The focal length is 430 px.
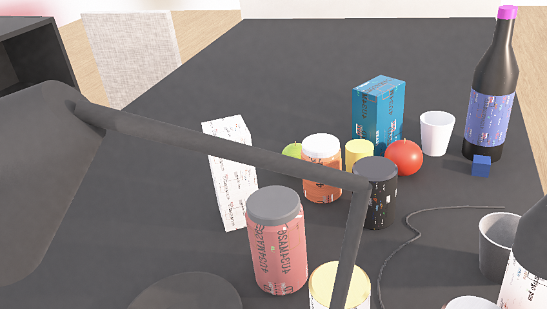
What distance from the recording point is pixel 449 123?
35.70 inches

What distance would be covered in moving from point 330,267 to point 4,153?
0.413 m

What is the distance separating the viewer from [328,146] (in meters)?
0.769

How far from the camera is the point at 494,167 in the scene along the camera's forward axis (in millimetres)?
865

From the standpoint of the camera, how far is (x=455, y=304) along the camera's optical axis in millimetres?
476

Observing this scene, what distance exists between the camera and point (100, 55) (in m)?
2.375

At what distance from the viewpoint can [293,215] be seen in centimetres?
57.8

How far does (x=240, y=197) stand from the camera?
74.8 centimetres

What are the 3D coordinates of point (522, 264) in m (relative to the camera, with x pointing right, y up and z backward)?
(0.265, -0.118, -0.460)

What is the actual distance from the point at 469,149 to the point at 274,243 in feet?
1.692

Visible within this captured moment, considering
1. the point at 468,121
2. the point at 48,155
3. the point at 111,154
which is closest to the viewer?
the point at 48,155

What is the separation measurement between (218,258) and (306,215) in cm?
17.8

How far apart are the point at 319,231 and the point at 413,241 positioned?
15.7 cm

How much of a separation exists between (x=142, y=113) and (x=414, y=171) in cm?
77.7

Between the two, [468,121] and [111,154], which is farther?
[111,154]

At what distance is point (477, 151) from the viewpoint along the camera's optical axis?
0.873 meters

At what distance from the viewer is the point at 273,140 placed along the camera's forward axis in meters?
1.039

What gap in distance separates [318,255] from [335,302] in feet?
1.215

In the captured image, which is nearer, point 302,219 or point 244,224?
point 302,219

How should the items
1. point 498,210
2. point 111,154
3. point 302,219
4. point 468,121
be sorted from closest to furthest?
1. point 302,219
2. point 498,210
3. point 468,121
4. point 111,154

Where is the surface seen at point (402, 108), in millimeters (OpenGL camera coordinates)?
(268, 96, -903)

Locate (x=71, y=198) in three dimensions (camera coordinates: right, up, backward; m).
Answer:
(-0.114, -0.025, -0.243)
